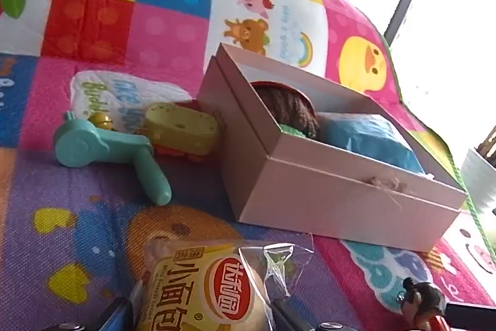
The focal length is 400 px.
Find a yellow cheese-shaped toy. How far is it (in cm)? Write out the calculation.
Location: (181, 126)
Endpoints: (142, 123), (220, 137)
Apparent span = √((220 − 142)² + (137 − 123)²) = 79 px
Real span ≈ 5.8 cm
Distance from the camera = focal length × real span / apparent span = 400 × 5.8 / 79 = 29.4 cm
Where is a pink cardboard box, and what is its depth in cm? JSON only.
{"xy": [329, 187], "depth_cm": 24.7}
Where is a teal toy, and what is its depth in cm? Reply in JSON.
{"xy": [102, 150], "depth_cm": 24.4}
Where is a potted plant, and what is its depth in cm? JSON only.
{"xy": [487, 177], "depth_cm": 141.7}
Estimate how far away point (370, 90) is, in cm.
59.4
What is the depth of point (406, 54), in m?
2.302
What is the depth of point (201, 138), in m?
0.285
